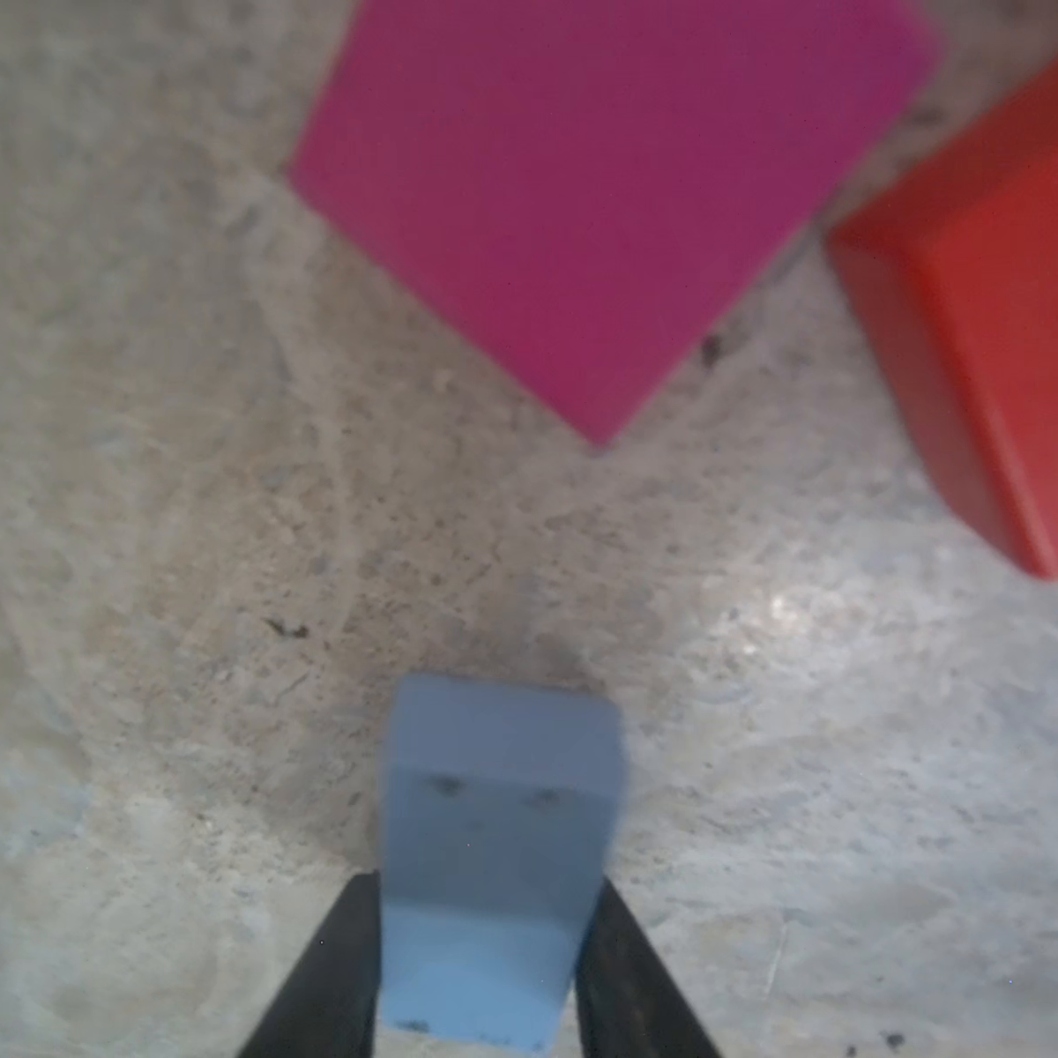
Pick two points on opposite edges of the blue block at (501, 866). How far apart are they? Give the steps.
Physical span ≈ 2.8 cm
Edges: (384, 851), (602, 879)
Span in pixels = √((602 − 384)² + (879 − 851)²) = 220 px
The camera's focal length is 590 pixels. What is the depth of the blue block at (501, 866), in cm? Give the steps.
Depth = focal length × physical span / span in pixels = 590 × 2.8 / 220 = 7.5 cm
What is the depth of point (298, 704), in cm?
8.5
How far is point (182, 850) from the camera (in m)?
0.10
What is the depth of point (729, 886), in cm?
9.5
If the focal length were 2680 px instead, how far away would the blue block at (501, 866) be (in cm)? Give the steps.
Depth = focal length × physical span / span in pixels = 2680 × 2.8 / 220 = 34.1 cm
